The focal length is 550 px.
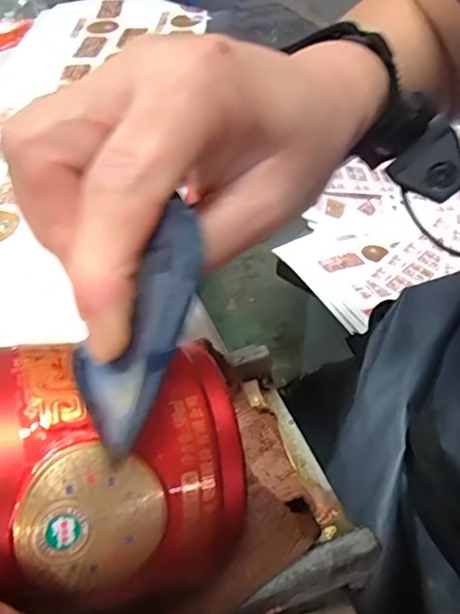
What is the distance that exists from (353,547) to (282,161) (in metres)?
0.14

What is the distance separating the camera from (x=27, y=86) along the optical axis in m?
0.55

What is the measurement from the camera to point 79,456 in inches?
5.55

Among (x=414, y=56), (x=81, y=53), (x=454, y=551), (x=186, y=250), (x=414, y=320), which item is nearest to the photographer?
(x=186, y=250)

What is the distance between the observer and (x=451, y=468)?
27.6cm

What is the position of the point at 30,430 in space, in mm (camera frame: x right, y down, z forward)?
(-52, 32, 140)

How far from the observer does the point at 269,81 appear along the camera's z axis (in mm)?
156

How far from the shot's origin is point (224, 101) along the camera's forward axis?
0.478ft

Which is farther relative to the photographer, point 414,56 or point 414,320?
point 414,320

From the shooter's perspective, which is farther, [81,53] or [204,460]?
[81,53]

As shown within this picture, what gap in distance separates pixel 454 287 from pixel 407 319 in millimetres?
37

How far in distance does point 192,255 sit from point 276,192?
5.4cm

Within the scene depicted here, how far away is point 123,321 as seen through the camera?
5.34 inches

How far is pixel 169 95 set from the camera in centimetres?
14.1

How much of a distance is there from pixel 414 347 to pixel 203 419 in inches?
9.01

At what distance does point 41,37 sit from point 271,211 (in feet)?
1.91

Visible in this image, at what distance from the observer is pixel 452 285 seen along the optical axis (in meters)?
0.38

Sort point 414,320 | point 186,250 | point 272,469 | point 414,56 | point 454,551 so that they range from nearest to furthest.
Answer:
point 186,250, point 272,469, point 454,551, point 414,56, point 414,320

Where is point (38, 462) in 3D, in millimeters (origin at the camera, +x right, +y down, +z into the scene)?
(-49, 39, 137)

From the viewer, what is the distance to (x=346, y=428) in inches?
13.32

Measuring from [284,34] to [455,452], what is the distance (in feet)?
7.47

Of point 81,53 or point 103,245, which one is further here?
point 81,53

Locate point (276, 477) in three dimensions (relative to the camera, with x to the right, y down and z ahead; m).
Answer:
(0.017, 0.067, 0.224)
